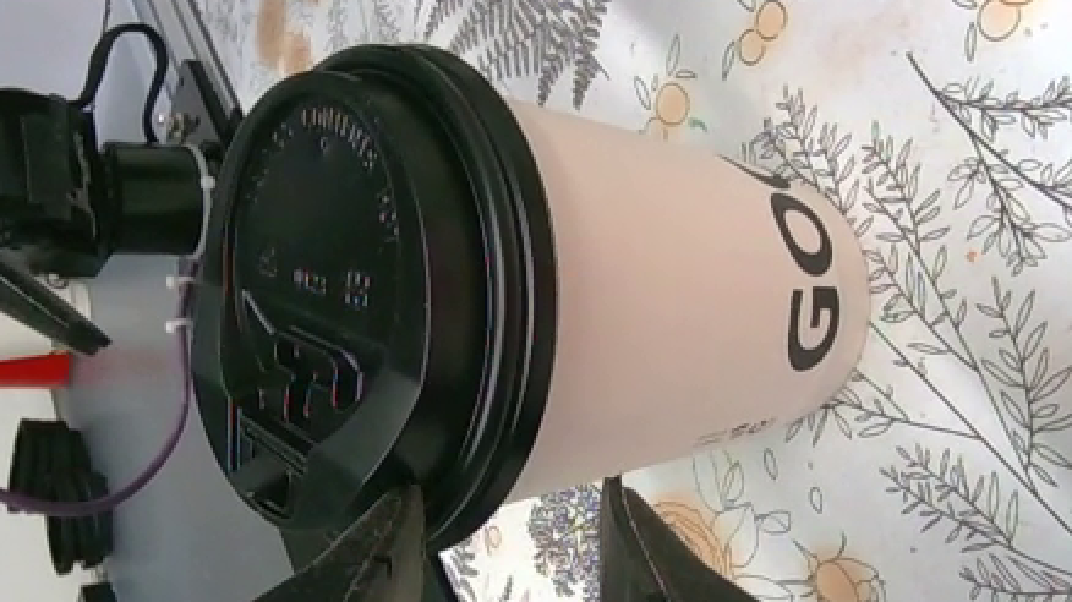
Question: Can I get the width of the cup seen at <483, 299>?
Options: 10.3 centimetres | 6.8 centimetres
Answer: 6.8 centimetres

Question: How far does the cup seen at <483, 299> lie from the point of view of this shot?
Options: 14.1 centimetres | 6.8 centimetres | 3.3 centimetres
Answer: 14.1 centimetres

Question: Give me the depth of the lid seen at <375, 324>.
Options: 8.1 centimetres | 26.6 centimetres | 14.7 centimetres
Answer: 14.7 centimetres

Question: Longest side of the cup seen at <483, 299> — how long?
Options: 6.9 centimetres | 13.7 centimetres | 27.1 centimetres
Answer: 13.7 centimetres

